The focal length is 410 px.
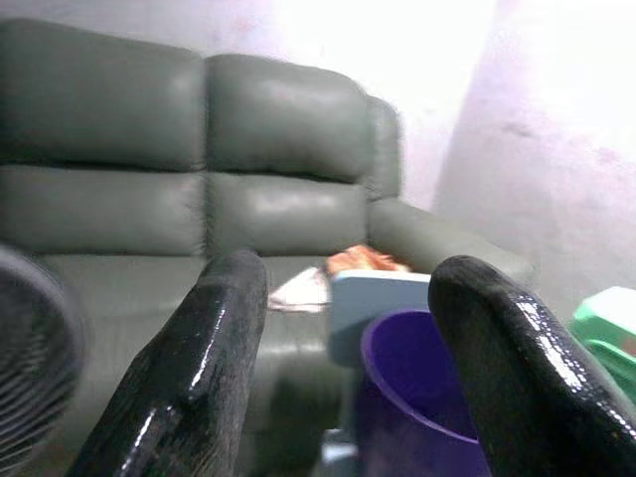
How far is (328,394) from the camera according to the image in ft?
2.760

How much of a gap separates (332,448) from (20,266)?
681 mm

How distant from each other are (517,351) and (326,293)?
976 mm

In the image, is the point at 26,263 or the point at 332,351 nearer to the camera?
the point at 26,263

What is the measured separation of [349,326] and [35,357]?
1.661 feet

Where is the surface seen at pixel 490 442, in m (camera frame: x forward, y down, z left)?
(0.074, 0.037, -0.030)

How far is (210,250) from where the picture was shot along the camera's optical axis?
1169mm

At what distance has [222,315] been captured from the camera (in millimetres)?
68

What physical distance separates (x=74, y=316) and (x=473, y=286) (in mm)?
371

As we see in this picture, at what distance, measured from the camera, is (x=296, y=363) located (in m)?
0.825

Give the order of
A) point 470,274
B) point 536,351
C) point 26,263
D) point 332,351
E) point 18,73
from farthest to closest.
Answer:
1. point 18,73
2. point 332,351
3. point 26,263
4. point 470,274
5. point 536,351

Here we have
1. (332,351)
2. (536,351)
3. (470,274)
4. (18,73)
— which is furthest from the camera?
(18,73)

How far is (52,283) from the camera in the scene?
0.332 metres

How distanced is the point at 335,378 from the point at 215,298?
2.694ft

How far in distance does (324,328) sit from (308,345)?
63 mm

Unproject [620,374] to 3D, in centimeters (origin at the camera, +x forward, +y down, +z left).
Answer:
(83.7, 28.1, -61.0)

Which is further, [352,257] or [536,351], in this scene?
[352,257]

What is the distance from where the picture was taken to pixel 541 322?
2.65 inches

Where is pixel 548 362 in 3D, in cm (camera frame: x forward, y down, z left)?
(6.1, 1.9, -3.4)

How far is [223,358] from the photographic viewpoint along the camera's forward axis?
6.3cm

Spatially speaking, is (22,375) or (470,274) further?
(22,375)

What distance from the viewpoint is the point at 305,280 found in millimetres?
1064

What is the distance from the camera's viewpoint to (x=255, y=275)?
8.9cm
